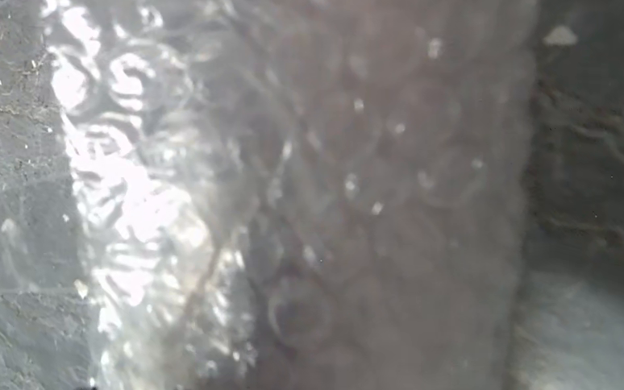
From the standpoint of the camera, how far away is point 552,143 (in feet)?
0.401

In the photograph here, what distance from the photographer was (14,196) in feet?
0.713

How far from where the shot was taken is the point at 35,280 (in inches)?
8.82

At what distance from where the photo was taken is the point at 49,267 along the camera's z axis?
21.5 cm

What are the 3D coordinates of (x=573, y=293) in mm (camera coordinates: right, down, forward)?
(47, 16, 129)

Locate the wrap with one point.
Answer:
[317, 2]

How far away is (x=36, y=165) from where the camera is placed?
0.668 ft

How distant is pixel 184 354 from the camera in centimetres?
9.8

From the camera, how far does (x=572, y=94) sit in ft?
0.388

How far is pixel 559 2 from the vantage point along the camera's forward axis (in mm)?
114
